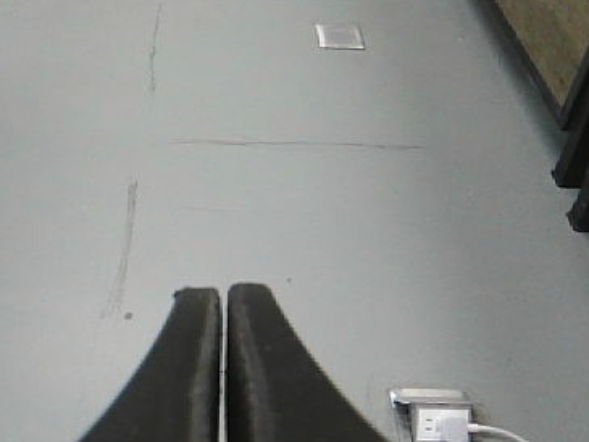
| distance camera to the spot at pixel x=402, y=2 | 2.24 m |
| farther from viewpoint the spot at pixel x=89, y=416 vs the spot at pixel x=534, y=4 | the spot at pixel x=534, y=4 |
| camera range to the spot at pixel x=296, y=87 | 1.86 m |
